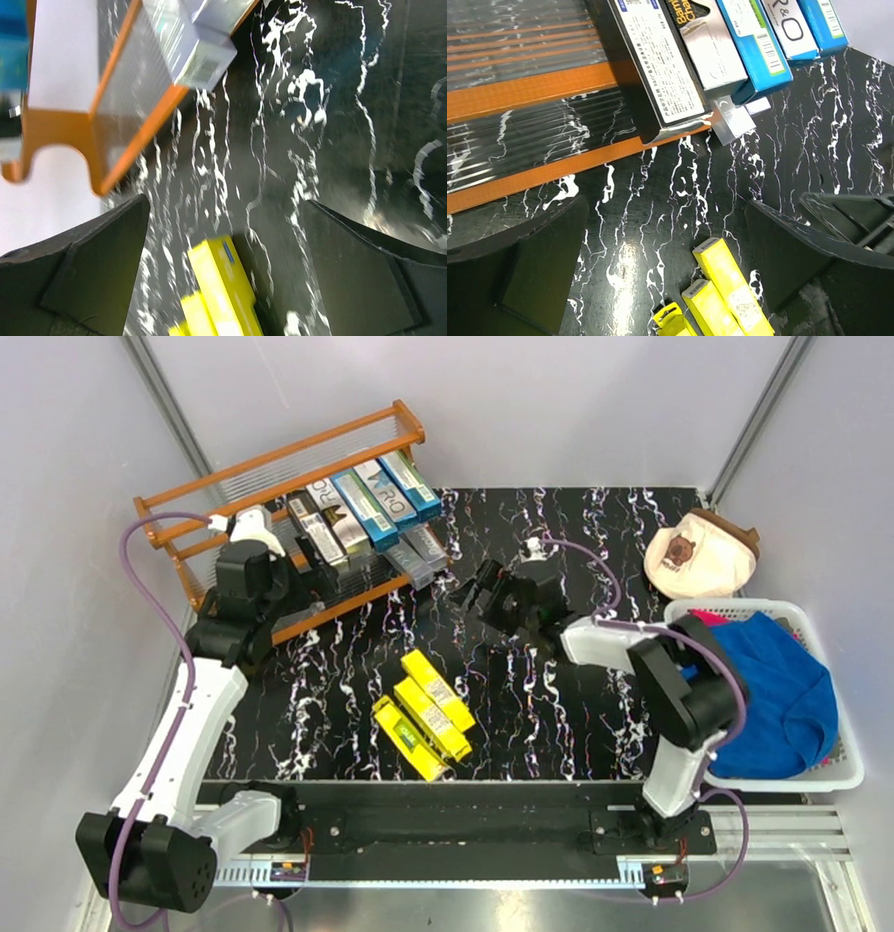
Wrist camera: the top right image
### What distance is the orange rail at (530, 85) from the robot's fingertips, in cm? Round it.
15 centimetres.

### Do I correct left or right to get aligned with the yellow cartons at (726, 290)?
Going by the photo, right.

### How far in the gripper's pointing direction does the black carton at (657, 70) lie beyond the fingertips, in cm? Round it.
11 centimetres or so.

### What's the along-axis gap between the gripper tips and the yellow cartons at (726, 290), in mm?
34 millimetres more.

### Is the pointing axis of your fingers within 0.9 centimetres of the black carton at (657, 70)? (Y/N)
N.

